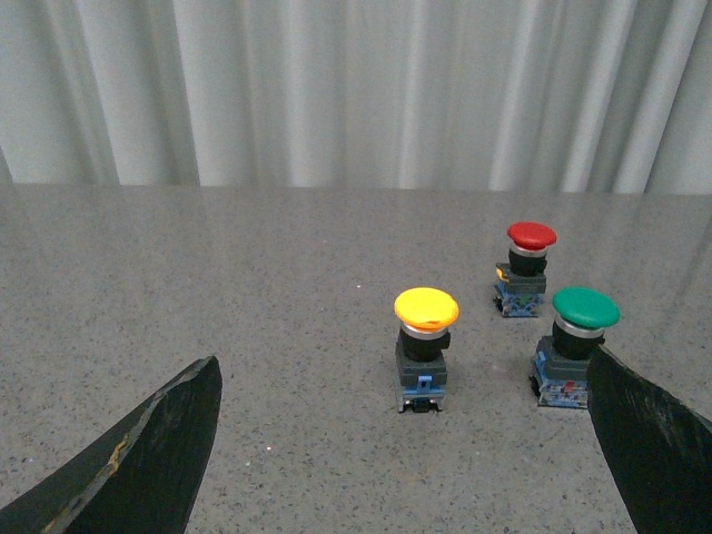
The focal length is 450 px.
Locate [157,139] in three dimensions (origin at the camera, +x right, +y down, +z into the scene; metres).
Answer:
(-0.295, -0.199, 0.656)

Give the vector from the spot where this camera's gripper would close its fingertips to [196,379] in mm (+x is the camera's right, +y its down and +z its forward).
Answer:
(-40, -1, -16)

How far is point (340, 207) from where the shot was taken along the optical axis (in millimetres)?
605

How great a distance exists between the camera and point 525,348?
0.345 metres

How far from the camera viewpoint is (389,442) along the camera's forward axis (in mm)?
266

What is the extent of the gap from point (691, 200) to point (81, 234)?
833 millimetres

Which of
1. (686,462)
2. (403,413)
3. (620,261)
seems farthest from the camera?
(620,261)

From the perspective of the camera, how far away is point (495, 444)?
266 mm

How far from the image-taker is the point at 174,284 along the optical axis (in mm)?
419

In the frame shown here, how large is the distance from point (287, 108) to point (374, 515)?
21.40 inches

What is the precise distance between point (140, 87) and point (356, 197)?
339mm

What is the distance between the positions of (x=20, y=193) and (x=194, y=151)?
0.837ft

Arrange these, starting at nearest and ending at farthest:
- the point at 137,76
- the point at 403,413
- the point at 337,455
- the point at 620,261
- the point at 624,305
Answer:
the point at 337,455
the point at 403,413
the point at 624,305
the point at 620,261
the point at 137,76

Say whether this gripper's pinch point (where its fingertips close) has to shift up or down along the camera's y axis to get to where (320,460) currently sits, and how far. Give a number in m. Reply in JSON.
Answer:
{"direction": "down", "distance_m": 0.085}

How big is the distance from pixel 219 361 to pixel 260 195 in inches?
14.47

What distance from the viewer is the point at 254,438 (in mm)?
265

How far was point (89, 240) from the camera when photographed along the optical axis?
19.63 inches

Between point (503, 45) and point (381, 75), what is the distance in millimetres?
166

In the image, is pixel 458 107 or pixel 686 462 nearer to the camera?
pixel 686 462

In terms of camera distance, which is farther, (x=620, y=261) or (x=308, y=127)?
(x=308, y=127)

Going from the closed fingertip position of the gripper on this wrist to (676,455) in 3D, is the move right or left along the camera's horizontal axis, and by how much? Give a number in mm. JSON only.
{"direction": "right", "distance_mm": 45}

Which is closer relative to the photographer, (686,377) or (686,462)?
(686,462)

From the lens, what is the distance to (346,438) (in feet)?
0.878

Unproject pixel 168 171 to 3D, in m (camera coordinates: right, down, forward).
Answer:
(-0.289, -0.157, 0.684)

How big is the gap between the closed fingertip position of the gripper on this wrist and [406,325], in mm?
162

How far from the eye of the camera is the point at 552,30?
57.8 cm

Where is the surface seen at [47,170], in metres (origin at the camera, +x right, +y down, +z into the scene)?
(-0.469, -0.157, 0.669)
